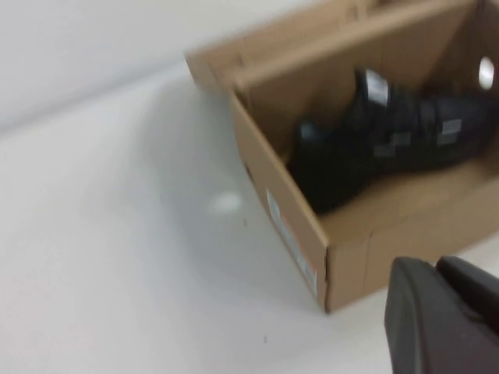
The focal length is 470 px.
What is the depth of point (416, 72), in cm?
57.1
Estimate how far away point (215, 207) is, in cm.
57.0
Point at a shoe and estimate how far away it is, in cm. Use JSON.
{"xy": [391, 132], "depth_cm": 48.9}
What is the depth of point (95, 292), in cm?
52.4
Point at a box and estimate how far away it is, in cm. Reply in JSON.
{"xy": [284, 70], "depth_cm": 49.9}
